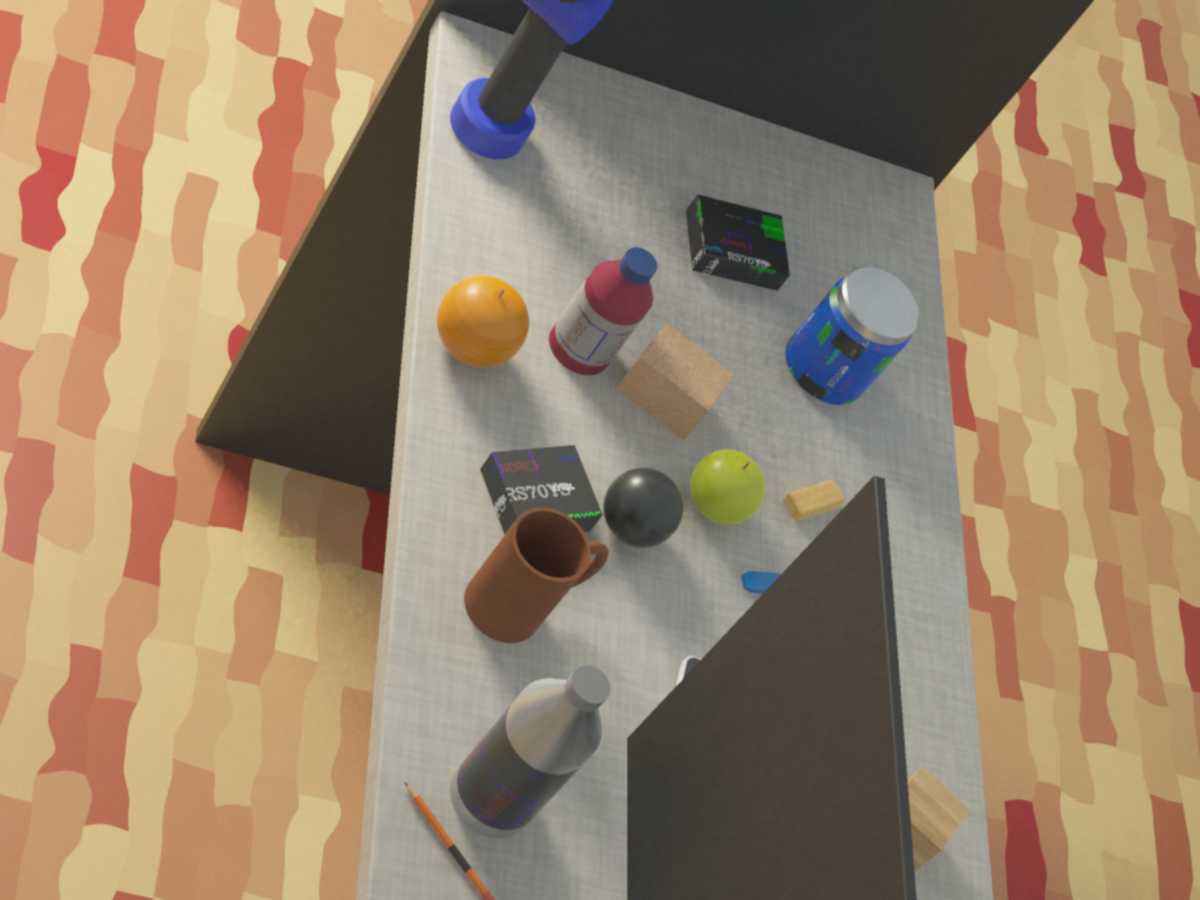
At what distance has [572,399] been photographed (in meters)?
2.111

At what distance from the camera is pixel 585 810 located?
1.886 metres

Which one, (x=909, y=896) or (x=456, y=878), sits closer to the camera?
(x=909, y=896)

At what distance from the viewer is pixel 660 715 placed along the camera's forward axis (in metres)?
1.775

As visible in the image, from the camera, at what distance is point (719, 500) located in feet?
6.763

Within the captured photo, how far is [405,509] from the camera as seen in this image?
1.970 m

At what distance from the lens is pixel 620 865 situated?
1.872 meters

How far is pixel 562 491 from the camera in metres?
2.013

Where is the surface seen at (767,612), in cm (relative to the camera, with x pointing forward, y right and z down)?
(164.8, 11.3, 10.9)

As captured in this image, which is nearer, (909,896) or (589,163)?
(909,896)

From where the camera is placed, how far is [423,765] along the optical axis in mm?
1846

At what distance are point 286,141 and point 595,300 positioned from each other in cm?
122.4

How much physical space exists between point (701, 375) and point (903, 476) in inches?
9.23

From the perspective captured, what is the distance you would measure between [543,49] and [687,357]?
29.6 centimetres

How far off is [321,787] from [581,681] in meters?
1.033

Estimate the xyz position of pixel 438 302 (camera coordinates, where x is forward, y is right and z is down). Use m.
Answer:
(2.107, -0.139, -0.127)

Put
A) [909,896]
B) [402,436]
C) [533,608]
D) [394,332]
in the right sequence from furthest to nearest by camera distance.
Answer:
[394,332]
[402,436]
[533,608]
[909,896]
